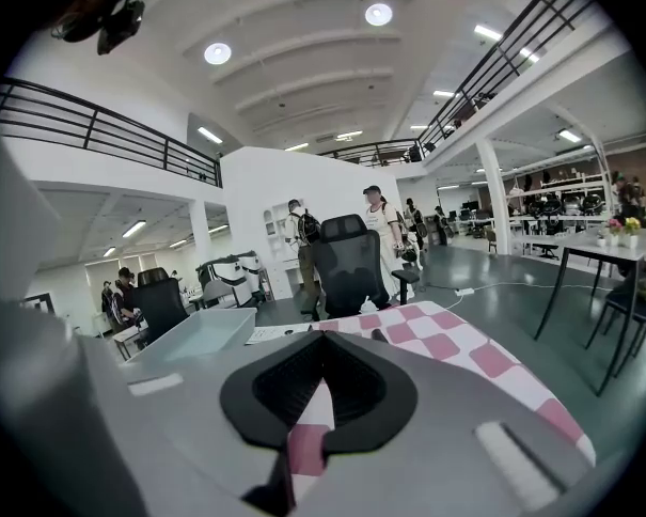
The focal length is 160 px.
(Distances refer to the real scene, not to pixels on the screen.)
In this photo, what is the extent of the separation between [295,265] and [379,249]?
2.16 meters

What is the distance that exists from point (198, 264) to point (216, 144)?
486.4 centimetres

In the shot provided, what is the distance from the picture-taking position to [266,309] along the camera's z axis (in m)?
2.81

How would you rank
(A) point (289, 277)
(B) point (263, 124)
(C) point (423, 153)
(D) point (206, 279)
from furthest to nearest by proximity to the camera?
(B) point (263, 124)
(C) point (423, 153)
(A) point (289, 277)
(D) point (206, 279)

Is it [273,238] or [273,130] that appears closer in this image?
[273,238]

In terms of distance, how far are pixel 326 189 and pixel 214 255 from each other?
2.75 metres

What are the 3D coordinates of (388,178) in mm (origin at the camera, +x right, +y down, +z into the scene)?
(1435, -1759, 3200)

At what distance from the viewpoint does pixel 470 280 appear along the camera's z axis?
195.6 centimetres

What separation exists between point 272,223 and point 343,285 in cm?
274.6

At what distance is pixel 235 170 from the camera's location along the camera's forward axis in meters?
3.44

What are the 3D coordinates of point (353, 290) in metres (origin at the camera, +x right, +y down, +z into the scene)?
(0.233, 0.238, 1.190)

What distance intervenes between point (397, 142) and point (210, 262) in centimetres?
641.4

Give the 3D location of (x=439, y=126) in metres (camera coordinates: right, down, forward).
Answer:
(3.347, -3.806, 3.226)

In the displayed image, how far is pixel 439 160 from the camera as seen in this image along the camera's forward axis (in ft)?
11.87

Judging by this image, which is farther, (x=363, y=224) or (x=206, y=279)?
(x=206, y=279)

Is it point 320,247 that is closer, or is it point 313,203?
point 320,247

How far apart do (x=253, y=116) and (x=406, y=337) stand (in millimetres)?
7798

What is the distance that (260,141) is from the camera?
238.14 inches

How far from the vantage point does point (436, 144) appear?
412.4 centimetres

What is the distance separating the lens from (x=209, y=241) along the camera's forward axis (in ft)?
9.77

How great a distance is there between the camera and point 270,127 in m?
5.63

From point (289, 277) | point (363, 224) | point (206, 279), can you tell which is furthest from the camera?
point (289, 277)

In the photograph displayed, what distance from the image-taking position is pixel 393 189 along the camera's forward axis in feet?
10.56
